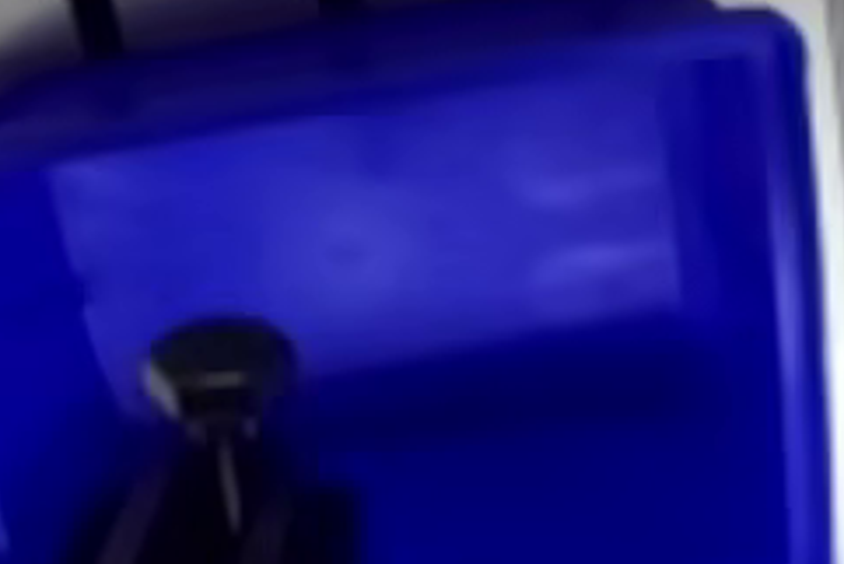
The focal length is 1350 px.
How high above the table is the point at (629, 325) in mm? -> Approx. 0 millimetres.
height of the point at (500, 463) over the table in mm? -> Approx. 24 millimetres.
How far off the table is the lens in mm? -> Approx. 264 millimetres.
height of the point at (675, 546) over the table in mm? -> Approx. 60 millimetres.
